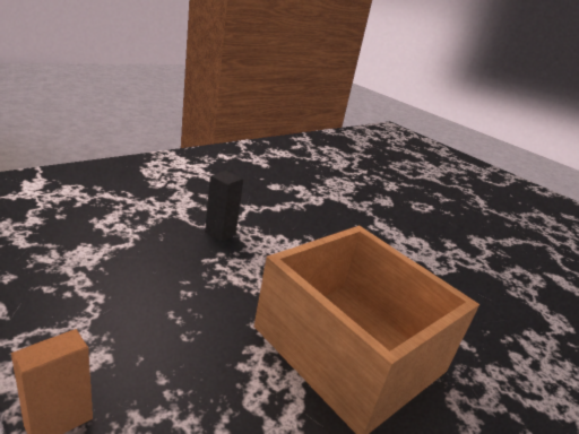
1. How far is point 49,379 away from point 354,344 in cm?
18.6
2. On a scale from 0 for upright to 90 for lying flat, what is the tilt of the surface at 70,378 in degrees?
0
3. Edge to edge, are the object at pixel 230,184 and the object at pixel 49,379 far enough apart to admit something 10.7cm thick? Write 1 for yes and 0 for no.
1
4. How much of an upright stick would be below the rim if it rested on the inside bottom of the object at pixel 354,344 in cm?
6.8
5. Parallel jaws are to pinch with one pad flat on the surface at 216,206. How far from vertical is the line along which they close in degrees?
90
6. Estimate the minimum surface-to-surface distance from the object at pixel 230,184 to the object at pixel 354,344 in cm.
12.4
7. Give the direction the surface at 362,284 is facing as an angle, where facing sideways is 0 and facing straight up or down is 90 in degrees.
0
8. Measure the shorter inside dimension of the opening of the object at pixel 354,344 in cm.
9.8
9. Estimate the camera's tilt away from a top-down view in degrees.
61
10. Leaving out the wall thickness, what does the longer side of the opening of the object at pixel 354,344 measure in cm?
11.3
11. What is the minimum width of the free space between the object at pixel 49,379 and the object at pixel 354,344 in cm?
14.3
